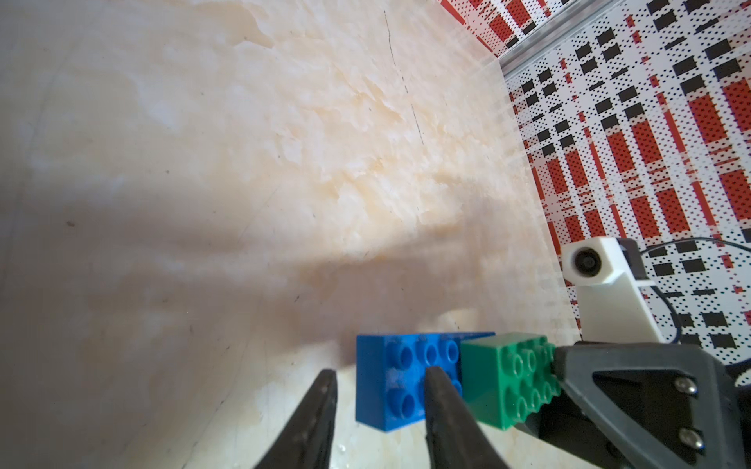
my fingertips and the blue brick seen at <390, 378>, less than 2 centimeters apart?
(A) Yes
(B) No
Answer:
(A)
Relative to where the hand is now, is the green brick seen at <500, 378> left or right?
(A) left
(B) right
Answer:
(B)
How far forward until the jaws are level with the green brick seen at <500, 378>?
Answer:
1.2 centimeters
